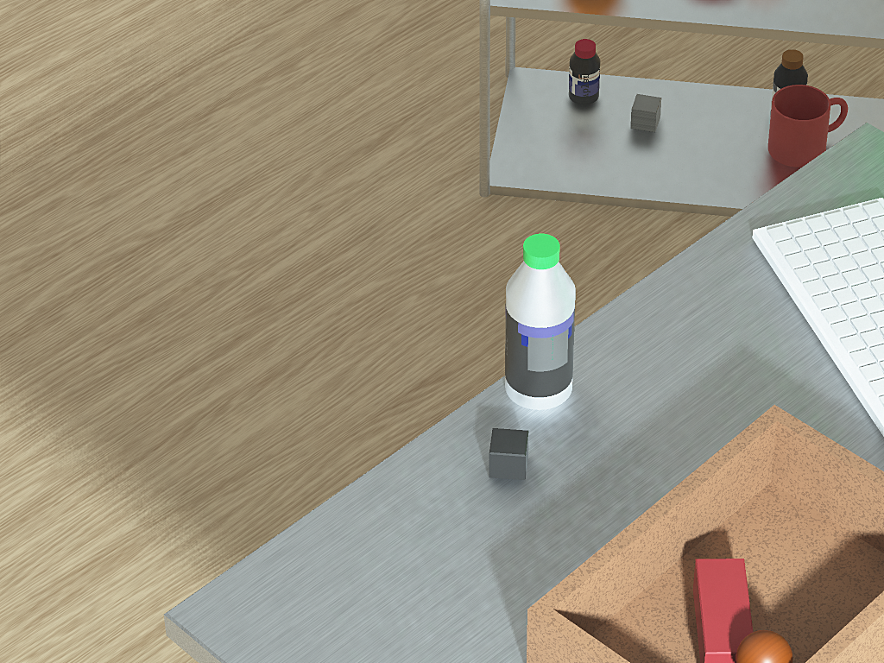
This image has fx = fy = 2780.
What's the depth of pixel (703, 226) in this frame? 3.91 m, roughly.
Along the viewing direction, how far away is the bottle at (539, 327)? I'd estimate 2.31 m.
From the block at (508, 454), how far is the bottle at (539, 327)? It's about 0.11 m.
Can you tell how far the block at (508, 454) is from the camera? About 2.30 m from the camera.
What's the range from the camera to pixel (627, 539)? Estimated at 2.17 m.
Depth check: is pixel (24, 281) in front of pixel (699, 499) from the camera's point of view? No
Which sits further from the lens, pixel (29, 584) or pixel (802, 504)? Pixel (29, 584).
